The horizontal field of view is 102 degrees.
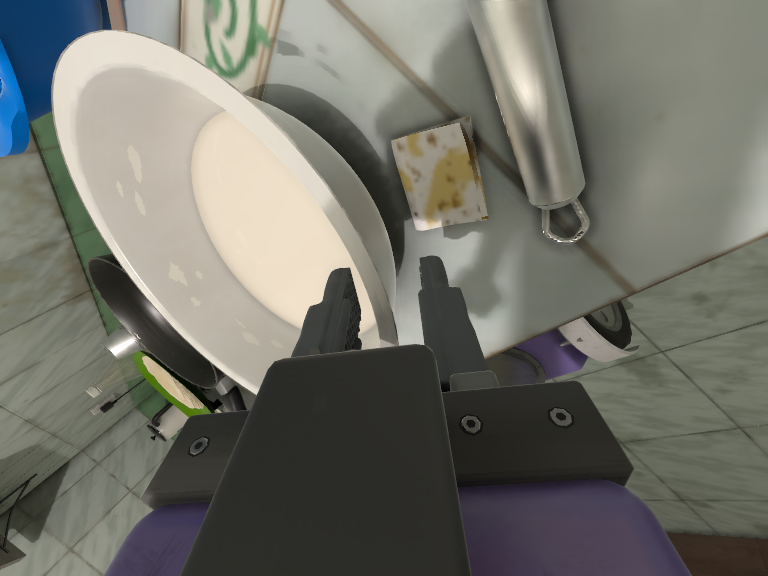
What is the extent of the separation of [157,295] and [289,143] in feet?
0.722

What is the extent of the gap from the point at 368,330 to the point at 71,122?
204mm

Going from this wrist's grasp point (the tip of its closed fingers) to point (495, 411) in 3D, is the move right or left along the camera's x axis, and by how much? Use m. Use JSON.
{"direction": "right", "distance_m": 0.021}

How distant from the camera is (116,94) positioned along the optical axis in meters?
0.149

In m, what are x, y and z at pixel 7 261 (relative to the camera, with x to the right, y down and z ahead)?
(-0.619, -0.044, 0.509)

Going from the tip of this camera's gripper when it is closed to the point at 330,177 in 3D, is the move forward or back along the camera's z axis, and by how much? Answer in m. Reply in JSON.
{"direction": "back", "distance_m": 0.028}

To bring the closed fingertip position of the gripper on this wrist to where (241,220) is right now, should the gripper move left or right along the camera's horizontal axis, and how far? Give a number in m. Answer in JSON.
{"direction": "left", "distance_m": 0.109}

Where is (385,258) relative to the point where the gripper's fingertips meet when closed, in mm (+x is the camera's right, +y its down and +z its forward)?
(-2, -14, -2)

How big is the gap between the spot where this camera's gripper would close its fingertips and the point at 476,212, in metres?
0.067

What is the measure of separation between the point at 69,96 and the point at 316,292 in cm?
16.4

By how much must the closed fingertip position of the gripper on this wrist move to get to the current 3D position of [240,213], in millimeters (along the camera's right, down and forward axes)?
(-108, -54, 70)

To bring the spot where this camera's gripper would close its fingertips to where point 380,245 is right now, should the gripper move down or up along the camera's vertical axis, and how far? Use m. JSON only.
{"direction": "up", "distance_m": 0.020}

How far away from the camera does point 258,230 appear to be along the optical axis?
23.0 cm

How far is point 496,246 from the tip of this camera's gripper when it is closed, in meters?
0.073

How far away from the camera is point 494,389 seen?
2.76 inches

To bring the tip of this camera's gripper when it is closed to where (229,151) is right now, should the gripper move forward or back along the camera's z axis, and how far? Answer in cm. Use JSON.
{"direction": "forward", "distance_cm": 4.0}

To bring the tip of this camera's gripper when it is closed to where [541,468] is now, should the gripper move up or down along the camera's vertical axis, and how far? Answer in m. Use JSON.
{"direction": "down", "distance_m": 0.034}

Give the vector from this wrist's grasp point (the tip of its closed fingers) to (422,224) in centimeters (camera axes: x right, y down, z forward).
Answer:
(2.1, -3.8, 3.3)

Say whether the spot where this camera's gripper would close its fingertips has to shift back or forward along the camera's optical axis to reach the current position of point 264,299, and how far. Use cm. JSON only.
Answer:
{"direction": "forward", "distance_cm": 12.4}

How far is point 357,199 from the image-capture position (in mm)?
143
